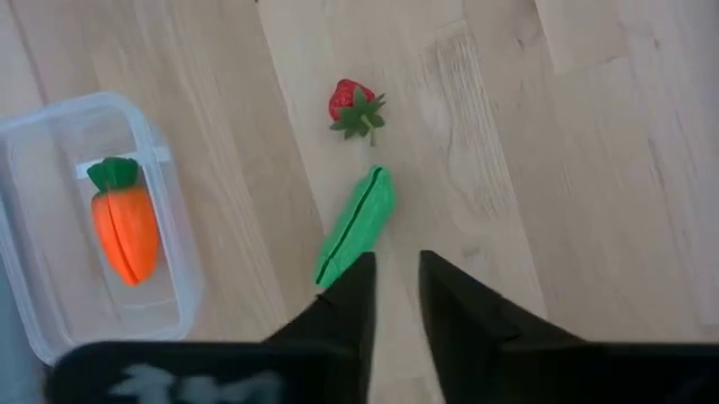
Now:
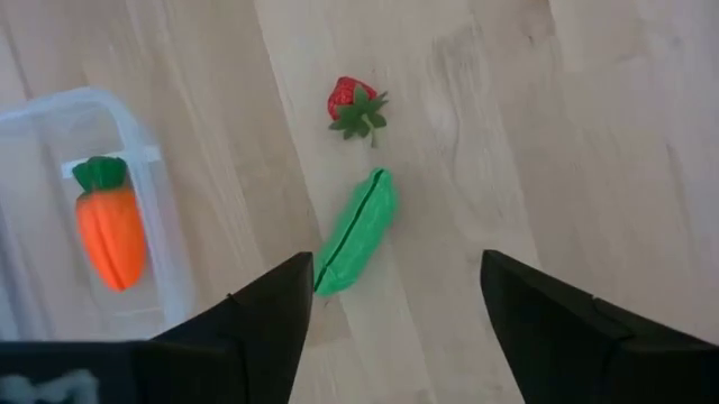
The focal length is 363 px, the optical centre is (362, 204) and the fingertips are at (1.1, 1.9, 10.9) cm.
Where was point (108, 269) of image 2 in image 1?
[123, 264]
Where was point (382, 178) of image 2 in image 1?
[381, 176]
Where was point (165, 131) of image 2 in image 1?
[174, 133]
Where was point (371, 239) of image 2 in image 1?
[370, 234]
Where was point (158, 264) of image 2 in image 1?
[171, 258]
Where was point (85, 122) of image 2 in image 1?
[99, 125]
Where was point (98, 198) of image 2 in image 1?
[112, 197]
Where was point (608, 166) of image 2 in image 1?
[596, 166]
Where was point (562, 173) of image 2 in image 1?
[552, 172]
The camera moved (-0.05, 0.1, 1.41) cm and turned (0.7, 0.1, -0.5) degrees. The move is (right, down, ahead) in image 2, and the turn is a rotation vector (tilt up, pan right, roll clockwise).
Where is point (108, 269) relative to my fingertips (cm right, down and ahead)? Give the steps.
In image 1: (123, 264)
Lens distortion: small
With the camera's turn undone = (123, 264) rotated by (-0.7, -0.1, 0.5) degrees = (121, 267)
Parallax in x = 121 - 108 = 13 px
Pixels from centre = 121 - 362 = -241 px
Depth = (focal length · move right - pixels from centre · move ahead) / parallax = (363 · (-0.05) - (-241) · 1.41) / 13 = (-18.15 - (-339.81)) / 13 = 321.66 / 13 = 24.7 cm
Right of the camera ≈ -17.5 cm
Down from the camera ≈ 4.5 cm
Offset = (right, down, depth) - fingertips = (-17.5, 4.5, 24.7) - (1.1, 1.9, 10.9) = (-18.6, 2.6, 13.8) cm
Between the fingers? no
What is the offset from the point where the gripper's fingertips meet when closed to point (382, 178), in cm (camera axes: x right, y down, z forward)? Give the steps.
In image 1: (381, 176)
Lens distortion: small
With the camera's turn undone = (381, 176) rotated by (-0.7, -0.1, 0.5) degrees = (381, 181)
Parallax in y = 181 - 178 = 3 px, too small to triangulate
Depth by eye ≈ 23.4 cm
Right of the camera = (x - centre x) · depth / focal length = (382 - 362) · 23.4 / 363 = 1.3 cm
Down from the camera = (y - centre y) · depth / focal length = (178 - 204) · 23.4 / 363 = -1.7 cm
Offset = (right, down, depth) - fingertips = (1.3, -1.7, 23.4) - (1.1, 1.9, 10.9) = (0.2, -3.6, 12.5) cm
Between the fingers? no
